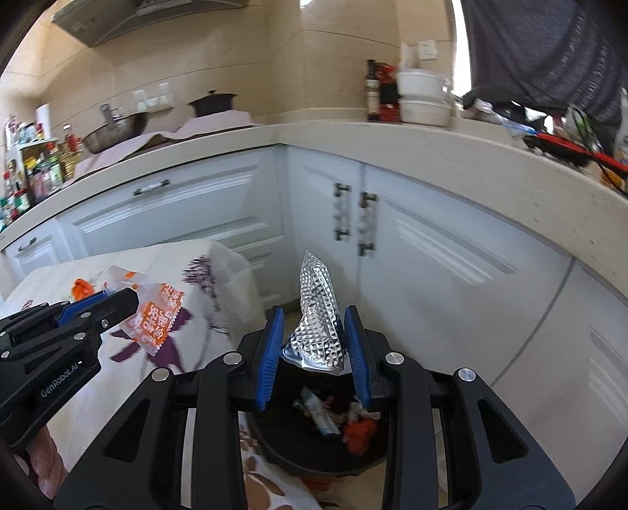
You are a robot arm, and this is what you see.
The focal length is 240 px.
The crinkled silver foil wrapper near 318,306 — depth?
a: 83 millimetres
b: 122 millimetres
b
Camera distance of the black trash bin near 314,443?
a: 339 millimetres
b: 114 millimetres
c: 584 millimetres
d: 197 millimetres
a
How far into the scene is pixel 354,95, counting from the camera?
a: 754 millimetres
b: 509 millimetres
a
